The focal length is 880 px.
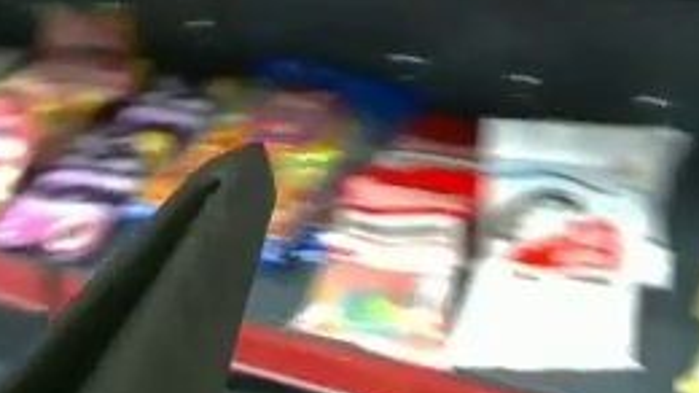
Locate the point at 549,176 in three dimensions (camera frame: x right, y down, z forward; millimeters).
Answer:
(168, -16, 725)

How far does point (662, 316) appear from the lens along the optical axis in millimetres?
662

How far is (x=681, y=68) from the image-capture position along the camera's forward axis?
736 mm

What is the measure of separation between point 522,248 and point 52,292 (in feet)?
1.345

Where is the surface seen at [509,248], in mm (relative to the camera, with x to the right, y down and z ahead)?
(128, 42, 693)

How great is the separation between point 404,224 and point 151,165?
0.278 m

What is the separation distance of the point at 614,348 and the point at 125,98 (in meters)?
0.594

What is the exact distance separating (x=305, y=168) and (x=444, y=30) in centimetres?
18.1

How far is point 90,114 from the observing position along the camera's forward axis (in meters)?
0.969

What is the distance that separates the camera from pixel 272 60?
947 mm

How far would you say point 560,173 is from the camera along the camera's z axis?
0.724 metres

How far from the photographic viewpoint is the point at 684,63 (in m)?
0.730

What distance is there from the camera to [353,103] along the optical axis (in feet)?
2.856

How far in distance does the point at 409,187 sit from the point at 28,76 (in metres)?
0.480

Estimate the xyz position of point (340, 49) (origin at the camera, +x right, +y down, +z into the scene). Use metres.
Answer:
(-0.004, -0.145, 0.912)

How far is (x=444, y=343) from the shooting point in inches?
26.58

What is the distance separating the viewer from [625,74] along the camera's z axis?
76.5cm
